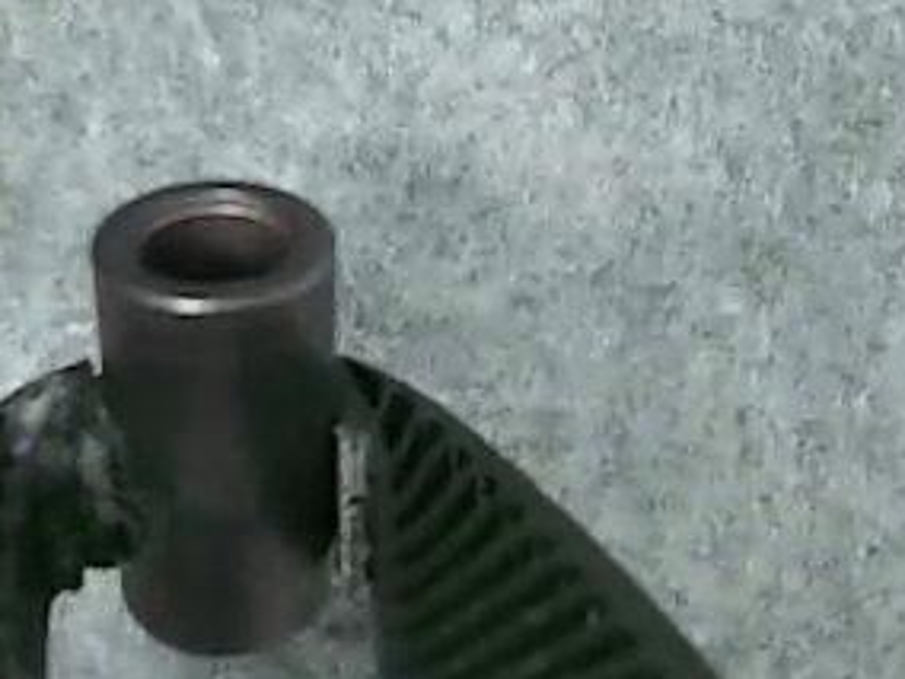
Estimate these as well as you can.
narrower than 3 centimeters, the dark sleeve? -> yes
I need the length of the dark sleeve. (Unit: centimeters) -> 4 centimeters
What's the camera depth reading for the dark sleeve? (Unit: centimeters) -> 11 centimeters
